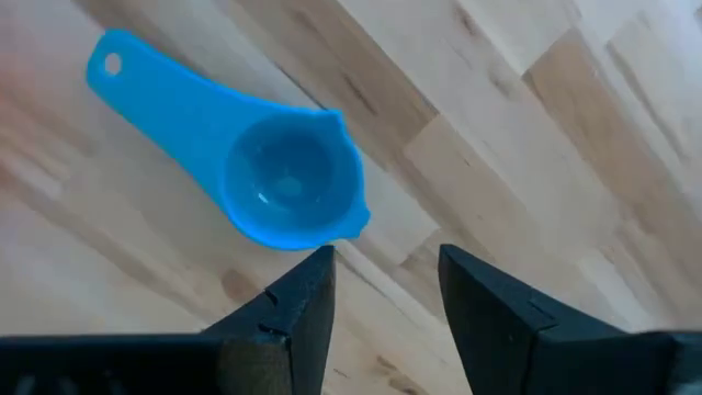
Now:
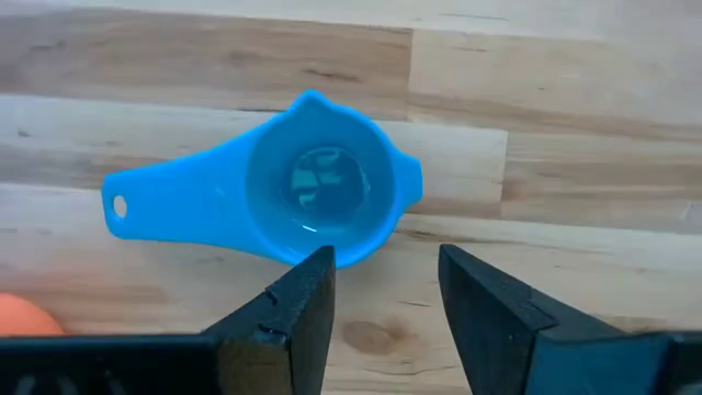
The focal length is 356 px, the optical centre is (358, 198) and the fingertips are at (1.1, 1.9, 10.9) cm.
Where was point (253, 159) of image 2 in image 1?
[260, 127]
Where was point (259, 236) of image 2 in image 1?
[220, 182]
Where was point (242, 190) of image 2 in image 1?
[232, 142]
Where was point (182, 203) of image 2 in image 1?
[173, 110]
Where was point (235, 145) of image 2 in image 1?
[256, 106]
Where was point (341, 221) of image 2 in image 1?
[286, 204]
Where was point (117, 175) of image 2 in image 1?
[129, 38]
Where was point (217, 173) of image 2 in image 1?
[223, 114]
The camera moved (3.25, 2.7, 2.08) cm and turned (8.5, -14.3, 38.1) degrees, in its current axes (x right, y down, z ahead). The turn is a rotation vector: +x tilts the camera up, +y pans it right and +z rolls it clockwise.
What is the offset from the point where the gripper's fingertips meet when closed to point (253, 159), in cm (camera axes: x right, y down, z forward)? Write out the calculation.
Same point in image 1: (260, 127)
Lens distortion: small
Corrected for the turn = (260, 127) rotated by (-8.5, 14.3, -38.1) degrees = (341, 223)
Parallax in x = 341 − 253 = 88 px
Pixels from centre = 341 − 358 = -17 px
Depth = (focal length × move right − pixels from centre × move ahead) ÷ parallax = (356 × 3.25 − (-17) × 2.08) ÷ 88 = (1157 − (-35.36)) ÷ 88 = 1192.36 ÷ 88 = 13.5 cm
Right of the camera = (x − centre x) × depth ÷ focal length = (253 − 358) × 13.5 ÷ 356 = -4.0 cm
Down from the camera = (y − centre y) × depth ÷ focal length = (159 − 198) × 13.5 ÷ 356 = -1.5 cm
From the fingertips = (right, down, depth) − fingertips = (-4.0, -1.5, 13.5) − (1.1, 1.9, 10.9) = (-5.1, -3.4, 2.6) cm
Between the fingers? no
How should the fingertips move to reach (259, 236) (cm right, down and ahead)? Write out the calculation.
Same point in image 1: (220, 182)
Lens distortion: small
Corrected for the turn = (220, 182) rotated by (-8.5, 14.3, -38.1) degrees = (343, 288)
Parallax in x = 343 − 259 = 84 px
Pixels from centre = 343 − 358 = -15 px
Depth = (focal length × move right − pixels from centre × move ahead) ÷ parallax = (356 × 3.25 − (-15) × 2.08) ÷ 84 = (1157 − (-31.2)) ÷ 84 = 1188.2 ÷ 84 = 14.1 cm
Right of the camera = (x − centre x) × depth ÷ focal length = (259 − 358) × 14.1 ÷ 356 = -3.9 cm
Down from the camera = (y − centre y) × depth ÷ focal length = (236 − 198) × 14.1 ÷ 356 = 1.5 cm
From the fingertips = (right, down, depth) − fingertips = (-3.9, 1.5, 14.1) − (1.1, 1.9, 10.9) = (-5.0, -0.4, 3.2) cm
Between the fingers? no
